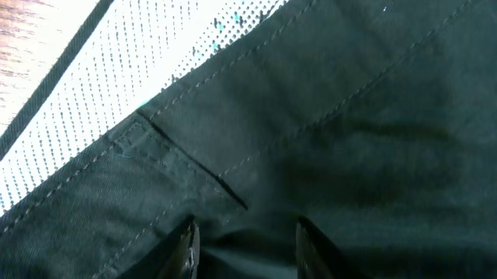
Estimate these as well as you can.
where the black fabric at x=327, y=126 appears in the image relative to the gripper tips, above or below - above
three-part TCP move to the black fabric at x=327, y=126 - right: 0.03 metres, up: 0.04 metres, forward: 0.01 metres
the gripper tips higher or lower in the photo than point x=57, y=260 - higher
